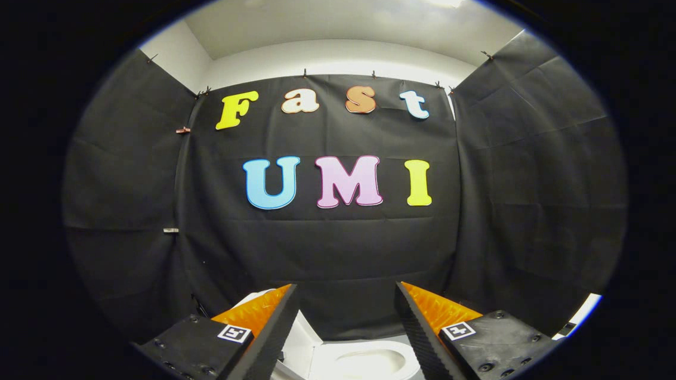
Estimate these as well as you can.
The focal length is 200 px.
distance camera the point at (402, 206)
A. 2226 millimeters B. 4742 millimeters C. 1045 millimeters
C
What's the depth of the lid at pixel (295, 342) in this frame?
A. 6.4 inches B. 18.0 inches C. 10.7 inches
B
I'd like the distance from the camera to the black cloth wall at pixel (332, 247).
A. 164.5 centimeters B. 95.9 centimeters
B
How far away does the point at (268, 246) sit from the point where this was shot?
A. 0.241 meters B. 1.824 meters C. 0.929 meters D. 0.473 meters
C
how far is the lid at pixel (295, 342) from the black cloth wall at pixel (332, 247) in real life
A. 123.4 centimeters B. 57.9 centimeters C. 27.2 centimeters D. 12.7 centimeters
B
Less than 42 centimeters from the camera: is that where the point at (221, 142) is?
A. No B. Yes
A
